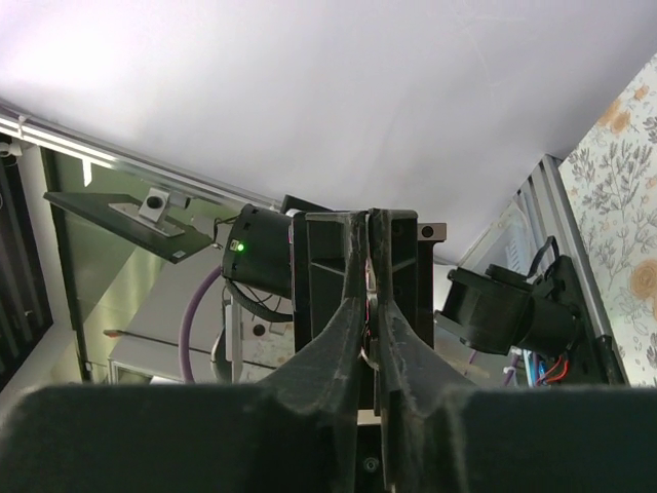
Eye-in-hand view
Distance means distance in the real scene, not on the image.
the spot at (449, 35) to the spot at (589, 326) dist: 40 cm
the spot at (122, 299) to the spot at (546, 224) dist: 379 cm
the spot at (23, 243) to the spot at (133, 31) dist: 321 cm
distance from camera to the spot at (546, 224): 60 cm
depth at the spot at (122, 299): 380 cm
larger camera distance the spot at (23, 243) or the spot at (449, 35): The spot at (23, 243)
